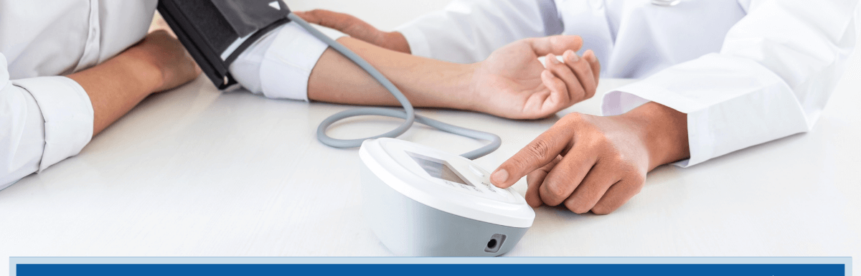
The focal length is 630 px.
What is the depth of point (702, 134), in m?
0.69
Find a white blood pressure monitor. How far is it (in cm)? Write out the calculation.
Pixel: (436, 203)
Opposite edges: (362, 173), (522, 234)
Apparent span = √((522 - 362)² + (234 - 173)²) = 171 px
True span ≈ 13.5 cm
Distance = focal length × true span / apparent span = 630 × 13.5 / 171 = 49.7 cm
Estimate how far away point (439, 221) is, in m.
0.48
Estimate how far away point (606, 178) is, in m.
0.60
